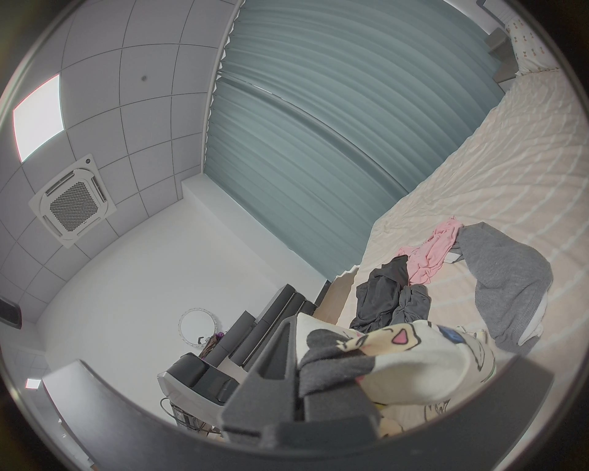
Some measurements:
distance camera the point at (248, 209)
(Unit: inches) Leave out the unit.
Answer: 96.2
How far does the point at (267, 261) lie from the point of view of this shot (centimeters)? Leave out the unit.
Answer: 216.5
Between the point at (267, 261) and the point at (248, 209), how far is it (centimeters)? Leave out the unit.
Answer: 88.4
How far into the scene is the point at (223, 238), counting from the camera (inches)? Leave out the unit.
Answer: 95.2
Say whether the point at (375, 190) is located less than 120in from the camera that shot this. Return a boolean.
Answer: true
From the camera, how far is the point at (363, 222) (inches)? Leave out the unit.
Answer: 62.1
